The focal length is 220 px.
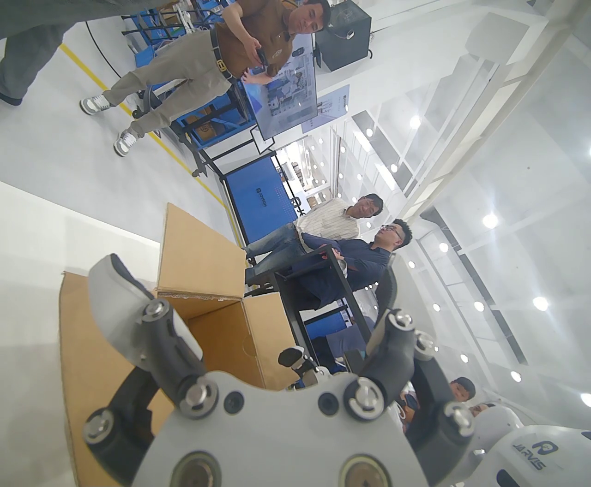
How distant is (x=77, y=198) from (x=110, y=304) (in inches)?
55.75

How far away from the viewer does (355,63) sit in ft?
10.151

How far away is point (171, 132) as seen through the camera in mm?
2562

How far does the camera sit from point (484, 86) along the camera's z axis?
346.8cm

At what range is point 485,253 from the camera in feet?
15.134

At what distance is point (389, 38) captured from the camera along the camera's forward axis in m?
3.106

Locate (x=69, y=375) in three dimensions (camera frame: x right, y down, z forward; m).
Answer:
(-0.273, 0.163, 0.260)

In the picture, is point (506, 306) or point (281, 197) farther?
point (506, 306)

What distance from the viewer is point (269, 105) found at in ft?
7.784

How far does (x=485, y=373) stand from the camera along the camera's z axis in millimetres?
4957

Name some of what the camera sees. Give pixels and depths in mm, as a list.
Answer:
- box [204, 258]: 370 mm

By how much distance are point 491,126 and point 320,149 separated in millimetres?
3530

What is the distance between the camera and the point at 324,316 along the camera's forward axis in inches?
118.70

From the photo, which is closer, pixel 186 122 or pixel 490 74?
pixel 186 122

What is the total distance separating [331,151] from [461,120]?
9.050ft

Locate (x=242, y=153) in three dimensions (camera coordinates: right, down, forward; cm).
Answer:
(-64.7, -150.7, 352.4)

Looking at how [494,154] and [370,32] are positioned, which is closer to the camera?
[370,32]

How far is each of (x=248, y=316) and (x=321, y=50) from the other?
12.241 feet
